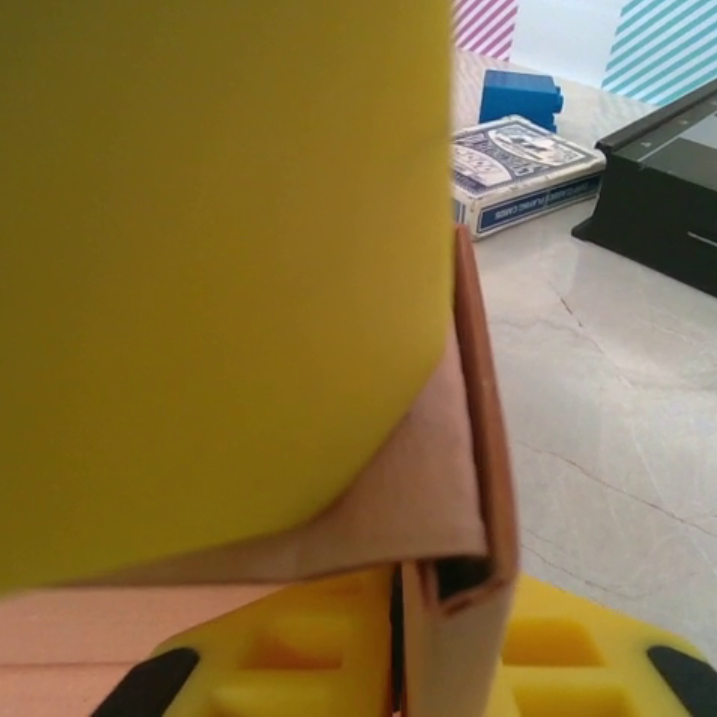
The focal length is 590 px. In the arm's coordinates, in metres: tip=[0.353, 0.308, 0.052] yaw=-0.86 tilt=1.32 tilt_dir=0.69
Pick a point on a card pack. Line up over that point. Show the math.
Card pack: pixel (526, 173)
Where the gripper would land: (404, 686)
Gap right in the picture: about 0.051 m
Gap up in the picture: about 0.206 m
Picture right, in the arm's axes = (cos(yaw), sin(yaw)) = (cos(-0.86), sin(-0.86)) = (0.652, -0.758)
Picture up, in the arm's axes = (-sin(yaw), cos(yaw)) = (0.758, 0.652)
Move = gap right * picture right + gap up * picture up = 0.051 * (0.652, -0.758) + 0.206 * (0.758, 0.652) = (0.189, 0.096) m
New position = tip + move = (0.353, 0.308) + (0.189, 0.096) = (0.542, 0.404) m
Distance to move = sqrt(0.189^2 + 0.096^2) = 0.212 m
Lined up already (within 0.02 m)? 0.212 >= 0.02, so no
